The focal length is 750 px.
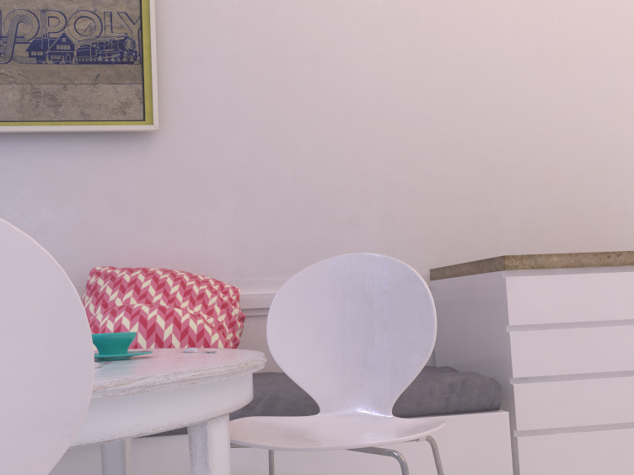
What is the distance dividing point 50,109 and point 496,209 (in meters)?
1.77

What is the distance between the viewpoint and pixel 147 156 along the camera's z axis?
280cm

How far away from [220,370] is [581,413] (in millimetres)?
1565

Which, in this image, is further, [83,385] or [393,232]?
[393,232]

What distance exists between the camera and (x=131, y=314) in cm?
229

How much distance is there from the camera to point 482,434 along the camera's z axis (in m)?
2.16

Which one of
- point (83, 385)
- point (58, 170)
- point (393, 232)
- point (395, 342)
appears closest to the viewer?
point (83, 385)

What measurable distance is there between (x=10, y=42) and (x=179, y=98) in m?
0.64

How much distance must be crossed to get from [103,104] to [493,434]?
1.76 m

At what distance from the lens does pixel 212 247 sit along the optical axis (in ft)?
9.22

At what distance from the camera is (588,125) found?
10.4ft

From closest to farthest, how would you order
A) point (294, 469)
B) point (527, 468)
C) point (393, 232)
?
point (294, 469) < point (527, 468) < point (393, 232)

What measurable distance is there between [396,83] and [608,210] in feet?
3.36

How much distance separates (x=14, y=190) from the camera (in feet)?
8.82

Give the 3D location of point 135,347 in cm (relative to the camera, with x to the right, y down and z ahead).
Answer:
(-55, 33, 223)

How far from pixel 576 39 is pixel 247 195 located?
1550 millimetres

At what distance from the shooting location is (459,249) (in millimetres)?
3002

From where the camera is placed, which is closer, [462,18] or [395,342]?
[395,342]

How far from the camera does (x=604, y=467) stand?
228 cm

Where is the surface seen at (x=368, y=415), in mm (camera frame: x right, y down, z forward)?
(124, 428, 1796)

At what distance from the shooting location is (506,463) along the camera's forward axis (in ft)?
7.11

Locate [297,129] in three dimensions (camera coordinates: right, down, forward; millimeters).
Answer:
(-78, -423, 2924)

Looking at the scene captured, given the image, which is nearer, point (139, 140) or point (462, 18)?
point (139, 140)
